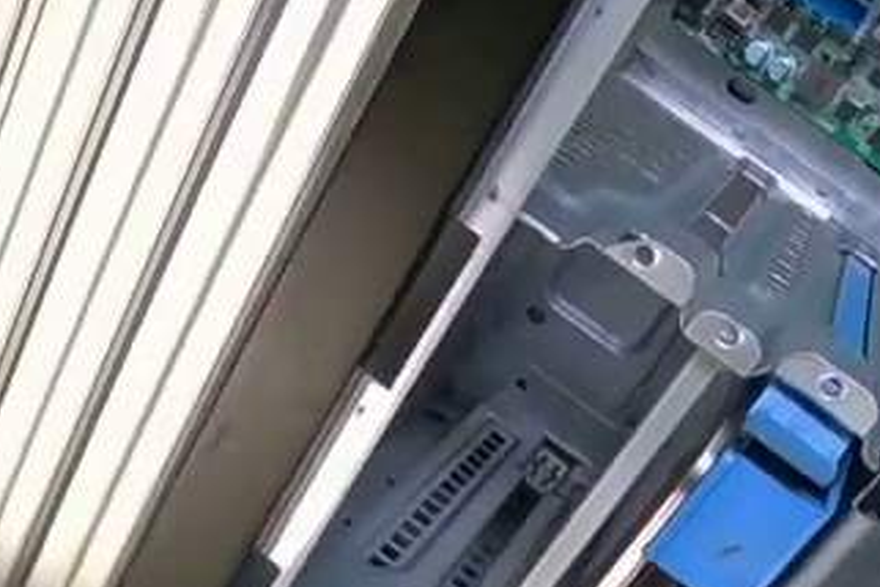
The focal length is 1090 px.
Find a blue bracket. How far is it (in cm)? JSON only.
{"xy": [768, 495], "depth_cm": 18.2}
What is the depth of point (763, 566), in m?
0.187
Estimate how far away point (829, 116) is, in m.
0.298
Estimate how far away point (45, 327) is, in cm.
41.6
